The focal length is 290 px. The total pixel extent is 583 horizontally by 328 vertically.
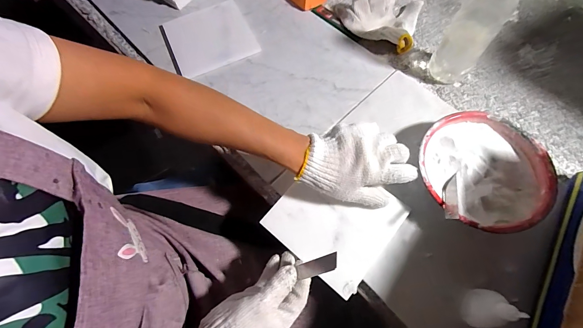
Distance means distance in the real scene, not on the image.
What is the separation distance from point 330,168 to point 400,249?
0.154m

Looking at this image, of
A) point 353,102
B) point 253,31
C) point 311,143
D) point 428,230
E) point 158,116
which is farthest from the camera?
point 253,31

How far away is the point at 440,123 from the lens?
42.4cm

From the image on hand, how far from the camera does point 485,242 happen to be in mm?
406

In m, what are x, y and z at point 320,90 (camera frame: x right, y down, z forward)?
(0.051, -0.130, 0.518)

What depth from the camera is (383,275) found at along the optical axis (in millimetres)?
394

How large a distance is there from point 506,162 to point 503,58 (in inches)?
9.26

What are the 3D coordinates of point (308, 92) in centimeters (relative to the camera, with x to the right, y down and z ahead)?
(2.9, -12.8, 51.8)

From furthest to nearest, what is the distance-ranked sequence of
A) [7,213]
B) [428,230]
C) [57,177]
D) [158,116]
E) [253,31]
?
[253,31] > [428,230] > [158,116] > [57,177] > [7,213]

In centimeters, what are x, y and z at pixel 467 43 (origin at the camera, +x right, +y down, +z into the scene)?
(26.9, -18.5, 45.0)

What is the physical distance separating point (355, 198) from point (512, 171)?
0.227 m

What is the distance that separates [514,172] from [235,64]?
476mm

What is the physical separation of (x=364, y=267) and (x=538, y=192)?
247mm

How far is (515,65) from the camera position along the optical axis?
0.527 meters

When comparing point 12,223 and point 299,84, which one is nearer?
point 12,223

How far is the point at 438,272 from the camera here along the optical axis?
394mm

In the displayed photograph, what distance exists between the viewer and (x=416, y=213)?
0.421 metres

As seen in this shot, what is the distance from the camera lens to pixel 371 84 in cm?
51.2

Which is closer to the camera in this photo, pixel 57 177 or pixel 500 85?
pixel 57 177

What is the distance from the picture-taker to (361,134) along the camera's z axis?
36.5cm

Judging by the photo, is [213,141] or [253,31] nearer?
[213,141]

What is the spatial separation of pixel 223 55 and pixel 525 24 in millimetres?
576

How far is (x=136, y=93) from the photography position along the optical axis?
292 mm
